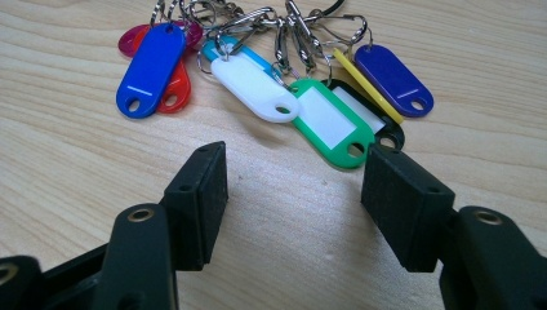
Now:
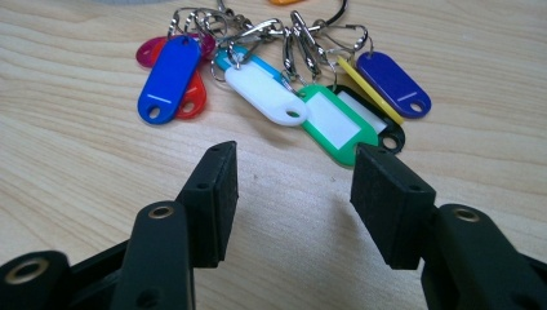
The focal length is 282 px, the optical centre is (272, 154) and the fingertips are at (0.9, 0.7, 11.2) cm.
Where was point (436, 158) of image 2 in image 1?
[438, 161]
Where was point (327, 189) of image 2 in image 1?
[317, 192]
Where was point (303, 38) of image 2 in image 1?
[298, 28]
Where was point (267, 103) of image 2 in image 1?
[256, 98]
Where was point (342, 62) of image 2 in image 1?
[339, 55]
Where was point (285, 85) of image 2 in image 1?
[276, 79]
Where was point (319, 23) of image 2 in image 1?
[315, 14]
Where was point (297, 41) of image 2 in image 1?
[291, 32]
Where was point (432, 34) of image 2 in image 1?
[436, 27]
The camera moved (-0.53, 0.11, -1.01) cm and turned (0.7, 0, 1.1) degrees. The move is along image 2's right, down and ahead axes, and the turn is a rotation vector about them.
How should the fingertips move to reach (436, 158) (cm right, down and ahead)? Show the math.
Match in image 1: (438, 161)
Lens distortion: small
Without the rotation = (438, 161) rotated by (-0.7, 0, -1.1) degrees = (438, 161)
Parallax in y = 161 − 158 = 3 px, too small to triangulate
Depth by eye ≈ 12.8 cm
Right of the camera = (x − centre x) × depth ÷ focal length = (436 − 272) × 12.8 ÷ 282 = 7.4 cm
Down from the camera = (y − centre y) × depth ÷ focal length = (158 − 154) × 12.8 ÷ 282 = 0.2 cm
From the fingertips = (right, down, depth) − fingertips = (7.4, 0.2, 12.8) − (0.9, 0.7, 11.2) = (6.5, -0.5, 1.6) cm
Between the fingers? no
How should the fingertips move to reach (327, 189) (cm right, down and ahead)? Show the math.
Match in image 1: (317, 192)
Lens distortion: small
Without the rotation = (317, 192) rotated by (-0.7, 0, -1.1) degrees = (318, 195)
Parallax in x = 318 − 327 = -9 px, too small to triangulate
Depth by eye ≈ 12.0 cm
Right of the camera = (x − centre x) × depth ÷ focal length = (327 − 272) × 12.0 ÷ 282 = 2.3 cm
Down from the camera = (y − centre y) × depth ÷ focal length = (189 − 154) × 12.0 ÷ 282 = 1.5 cm
From the fingertips = (right, down, depth) − fingertips = (2.3, 1.5, 12.0) − (0.9, 0.7, 11.2) = (1.4, 0.8, 0.8) cm
Between the fingers? maybe
